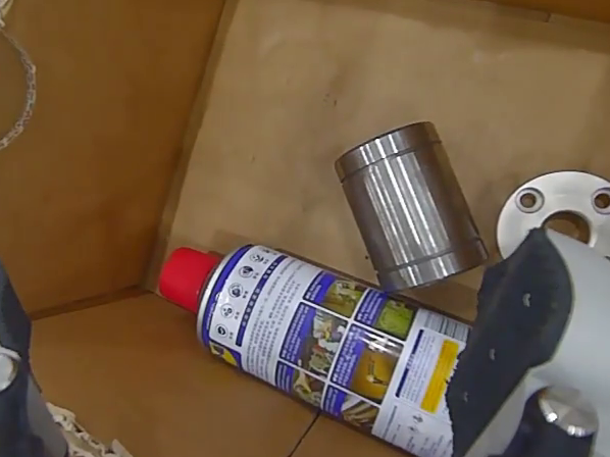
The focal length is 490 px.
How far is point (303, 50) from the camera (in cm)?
28.6
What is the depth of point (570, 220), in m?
0.232
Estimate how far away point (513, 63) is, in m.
0.244
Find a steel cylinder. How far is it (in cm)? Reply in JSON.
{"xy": [408, 205], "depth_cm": 21.8}
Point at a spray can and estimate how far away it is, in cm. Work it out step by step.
Location: (333, 357)
Opposite edges: (294, 396), (349, 276)
Span in the image = √((349 - 294)² + (396 - 276)²) = 132 px
Actual span ≈ 6.4 cm
Distance from the camera = focal length × actual span / span in the image = 490 × 6.4 / 132 = 23.8 cm
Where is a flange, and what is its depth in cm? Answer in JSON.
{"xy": [567, 218], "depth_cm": 23.2}
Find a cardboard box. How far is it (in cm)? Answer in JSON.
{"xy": [108, 62], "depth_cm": 23.4}
